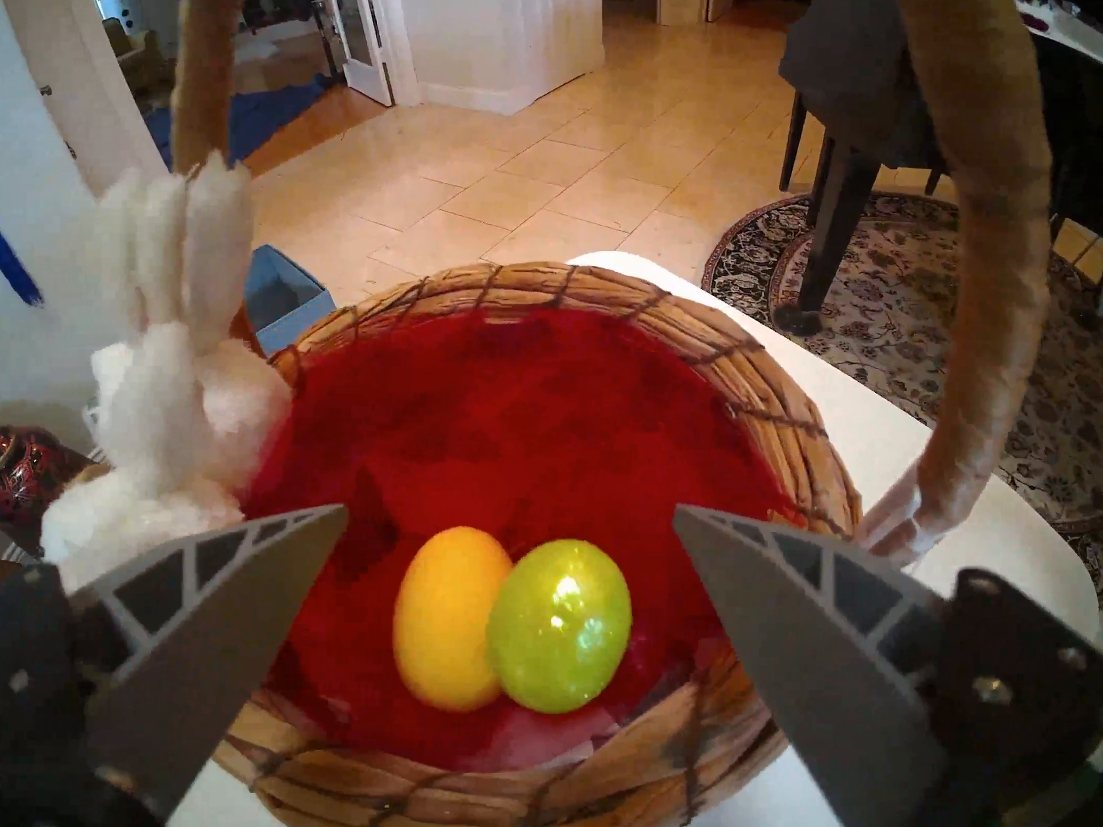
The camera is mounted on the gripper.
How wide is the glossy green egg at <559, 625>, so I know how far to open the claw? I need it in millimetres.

Roughly 34 millimetres.

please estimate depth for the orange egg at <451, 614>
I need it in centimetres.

13.6 centimetres, roughly.

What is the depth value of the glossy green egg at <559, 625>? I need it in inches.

About 4.4 inches from the camera.

